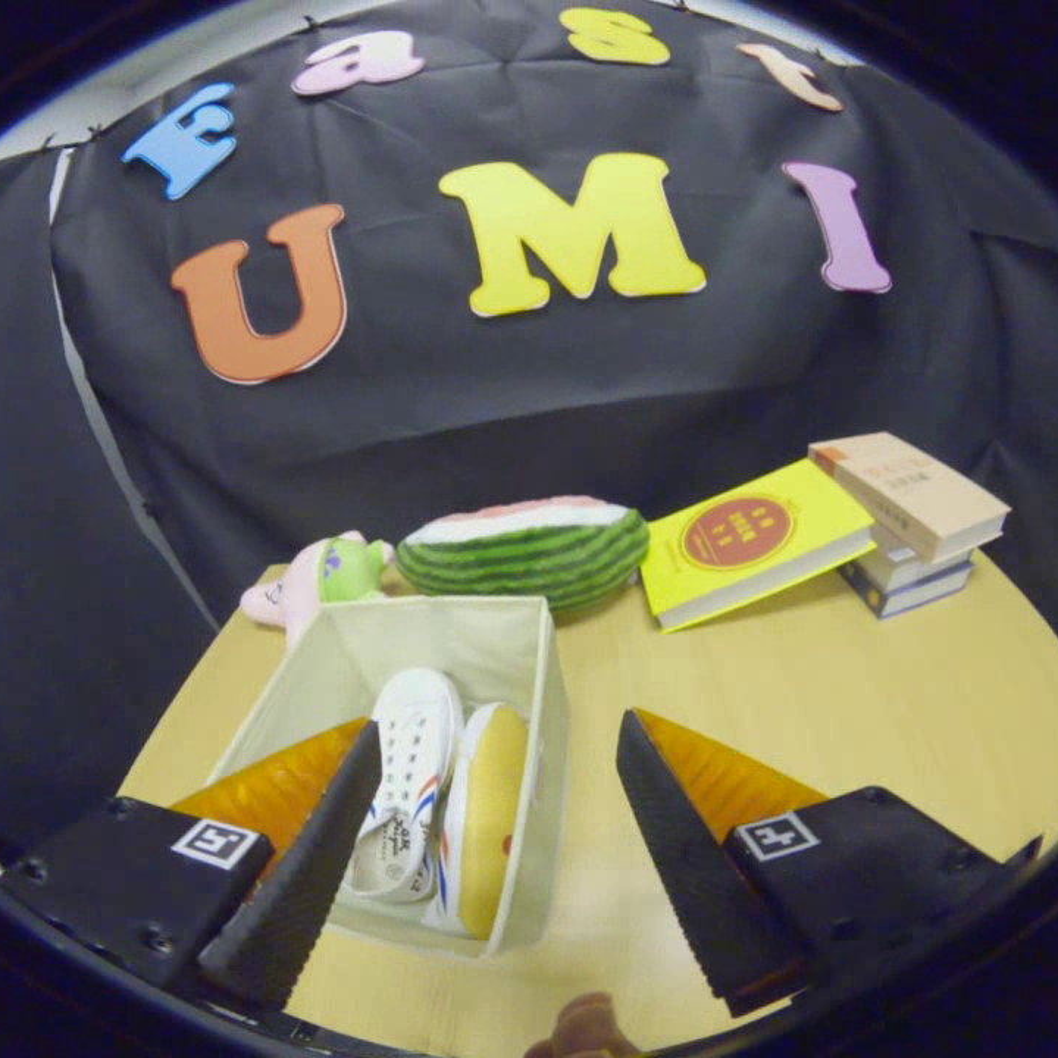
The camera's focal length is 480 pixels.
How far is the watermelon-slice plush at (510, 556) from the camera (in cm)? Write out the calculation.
Physical size ≈ 27.2 cm
Opposite edges: (396, 556), (644, 556)
Size in pixels = 644 - 396 = 248 px
Depth = focal length · physical size / size in pixels = 480 · 27.2 / 248 = 52.6 cm
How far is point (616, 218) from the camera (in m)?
0.539
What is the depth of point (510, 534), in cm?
47.5
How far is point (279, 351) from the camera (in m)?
0.644
